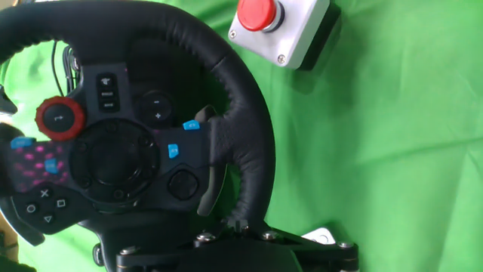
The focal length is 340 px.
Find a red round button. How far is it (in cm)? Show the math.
Location: (253, 19)
Edges: (238, 15), (275, 15)
Size in pixels = 275 - 238 = 37 px
Real size ≈ 3.2 cm
Distance from the camera = focal length · real size / size in pixels = 340 · 3.2 / 37 = 29.4 cm
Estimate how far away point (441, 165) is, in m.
0.30
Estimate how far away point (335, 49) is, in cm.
34.0
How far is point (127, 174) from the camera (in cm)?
28.2
